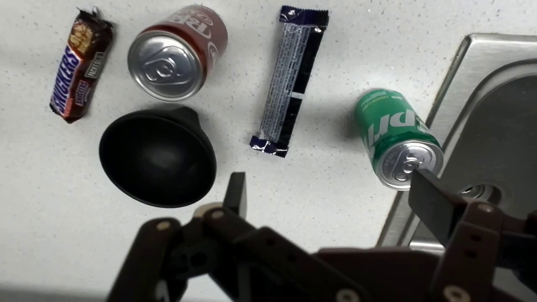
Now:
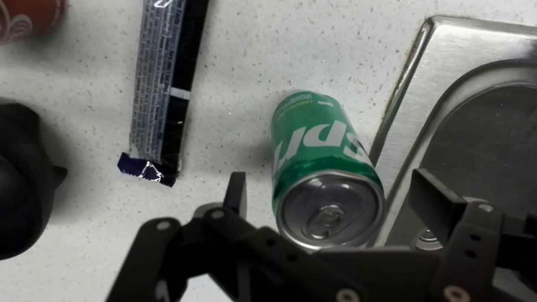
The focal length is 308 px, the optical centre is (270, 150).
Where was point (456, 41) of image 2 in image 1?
[487, 49]
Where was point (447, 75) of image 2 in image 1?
[480, 73]
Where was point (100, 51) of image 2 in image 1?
[242, 70]
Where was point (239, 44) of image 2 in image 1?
[335, 60]
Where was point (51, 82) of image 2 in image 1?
[208, 91]
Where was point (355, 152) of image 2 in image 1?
[423, 128]
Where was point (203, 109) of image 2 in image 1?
[306, 104]
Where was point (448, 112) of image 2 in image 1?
[481, 97]
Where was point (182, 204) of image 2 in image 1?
[285, 170]
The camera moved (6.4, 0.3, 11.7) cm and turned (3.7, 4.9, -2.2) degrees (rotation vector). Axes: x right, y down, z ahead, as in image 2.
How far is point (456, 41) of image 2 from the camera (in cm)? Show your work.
Match in image 1: (487, 49)
Lens distortion: small
With the camera's turn undone = (487, 49) rotated by (-3.7, -4.9, 2.2) degrees = (449, 83)
Parallax in y = 83 - 41 = 42 px
Pixels from centre = 83 - 150 = -67 px
Depth = (focal length * move down - pixels from centre * move ahead) / parallax = (308 * 0.3 - (-67) * 11.7) / 42 = (92.4 - (-783.9)) / 42 = 876.3 / 42 = 20.9 cm
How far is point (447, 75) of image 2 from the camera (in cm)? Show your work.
Match in image 1: (480, 73)
Lens distortion: small
With the camera's turn undone = (480, 73) rotated by (-3.7, -4.9, 2.2) degrees = (443, 104)
Parallax in y = 104 - 75 = 29 px
Pixels from centre = 104 - 150 = -46 px
Depth = (focal length * move down - pixels from centre * move ahead) / parallax = (308 * 0.3 - (-46) * 11.7) / 29 = (92.4 - (-538.2)) / 29 = 630.6 / 29 = 21.7 cm
